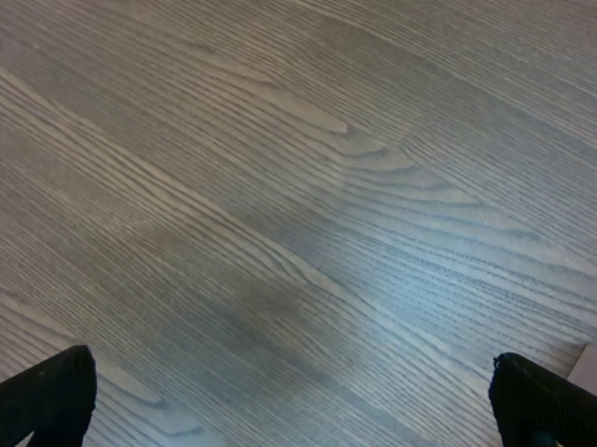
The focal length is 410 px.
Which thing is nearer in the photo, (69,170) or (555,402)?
(555,402)

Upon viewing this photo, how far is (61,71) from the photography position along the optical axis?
1.258 ft

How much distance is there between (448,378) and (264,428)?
0.156 metres

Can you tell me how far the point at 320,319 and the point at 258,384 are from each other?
0.074 m

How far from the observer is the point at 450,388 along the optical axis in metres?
0.325

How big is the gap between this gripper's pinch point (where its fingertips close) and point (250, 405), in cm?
26.7

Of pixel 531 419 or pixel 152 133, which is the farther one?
pixel 152 133

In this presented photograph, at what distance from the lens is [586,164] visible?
34.4cm

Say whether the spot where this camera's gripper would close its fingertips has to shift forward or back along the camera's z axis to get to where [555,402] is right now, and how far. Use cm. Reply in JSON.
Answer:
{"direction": "back", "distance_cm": 2.2}

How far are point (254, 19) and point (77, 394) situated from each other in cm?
37.3

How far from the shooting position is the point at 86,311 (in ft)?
1.149

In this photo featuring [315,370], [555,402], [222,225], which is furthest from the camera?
[222,225]

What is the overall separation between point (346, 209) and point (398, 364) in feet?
0.445

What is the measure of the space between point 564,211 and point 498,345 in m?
0.127

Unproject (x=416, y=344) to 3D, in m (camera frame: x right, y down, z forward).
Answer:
(0.097, 0.100, 0.331)

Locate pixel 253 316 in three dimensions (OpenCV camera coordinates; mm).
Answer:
(-38, 78, 342)

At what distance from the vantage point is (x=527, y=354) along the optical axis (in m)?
0.325

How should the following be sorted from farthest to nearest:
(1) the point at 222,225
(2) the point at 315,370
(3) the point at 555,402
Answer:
(1) the point at 222,225 → (2) the point at 315,370 → (3) the point at 555,402

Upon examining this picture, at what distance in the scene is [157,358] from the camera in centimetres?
34.1

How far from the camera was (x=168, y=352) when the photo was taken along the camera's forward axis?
342mm

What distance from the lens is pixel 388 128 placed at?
35.8 cm

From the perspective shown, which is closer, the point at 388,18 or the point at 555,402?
the point at 555,402

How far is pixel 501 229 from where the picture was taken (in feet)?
1.117

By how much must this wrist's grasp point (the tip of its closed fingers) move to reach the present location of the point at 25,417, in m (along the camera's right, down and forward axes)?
(-0.047, 0.001, -0.024)

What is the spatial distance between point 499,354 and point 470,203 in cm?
12.7

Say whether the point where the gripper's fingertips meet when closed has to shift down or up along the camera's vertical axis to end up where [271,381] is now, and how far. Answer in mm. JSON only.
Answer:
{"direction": "down", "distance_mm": 97}

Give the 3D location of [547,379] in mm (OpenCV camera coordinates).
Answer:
(48, 30, 78)
